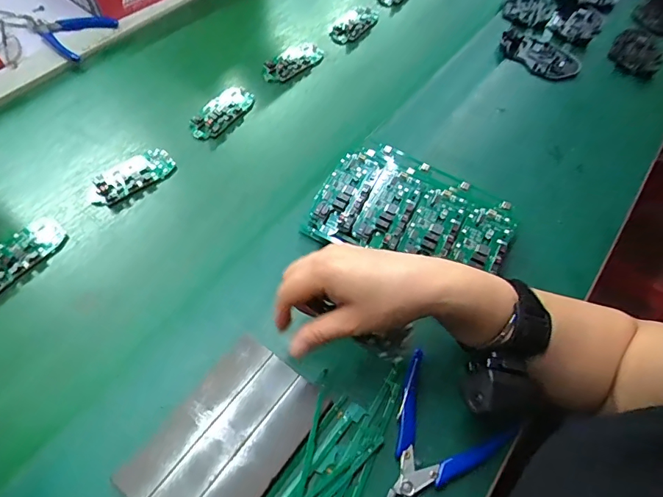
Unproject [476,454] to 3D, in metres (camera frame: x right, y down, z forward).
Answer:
(0.114, 0.162, 0.348)

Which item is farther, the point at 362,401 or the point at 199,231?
the point at 199,231

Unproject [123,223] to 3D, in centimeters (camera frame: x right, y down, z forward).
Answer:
(-22.5, -2.7, 48.0)

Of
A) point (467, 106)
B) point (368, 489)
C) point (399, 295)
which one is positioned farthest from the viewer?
point (467, 106)

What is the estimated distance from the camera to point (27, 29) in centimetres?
62.9

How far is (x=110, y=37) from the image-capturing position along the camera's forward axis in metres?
0.64

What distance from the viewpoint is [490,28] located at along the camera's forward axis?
66.0 centimetres

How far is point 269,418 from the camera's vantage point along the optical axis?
0.36 metres

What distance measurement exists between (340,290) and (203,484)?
0.18 metres

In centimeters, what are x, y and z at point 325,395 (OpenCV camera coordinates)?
(-0.5, 12.6, 38.1)

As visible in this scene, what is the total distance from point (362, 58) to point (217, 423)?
543 millimetres

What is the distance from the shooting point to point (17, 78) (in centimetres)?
58.6

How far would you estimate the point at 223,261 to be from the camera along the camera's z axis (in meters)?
0.45

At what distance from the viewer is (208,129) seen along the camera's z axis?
0.55m

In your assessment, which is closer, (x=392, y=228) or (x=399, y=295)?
(x=399, y=295)

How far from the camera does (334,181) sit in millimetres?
467

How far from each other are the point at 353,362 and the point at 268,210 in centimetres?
18.9

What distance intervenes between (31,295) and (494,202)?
48.3 centimetres

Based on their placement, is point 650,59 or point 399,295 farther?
point 650,59

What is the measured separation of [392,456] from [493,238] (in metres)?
0.22

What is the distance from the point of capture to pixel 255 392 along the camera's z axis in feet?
1.22

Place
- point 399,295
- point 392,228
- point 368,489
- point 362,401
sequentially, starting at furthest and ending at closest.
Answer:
point 392,228
point 362,401
point 368,489
point 399,295

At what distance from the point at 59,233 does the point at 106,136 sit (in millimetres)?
143
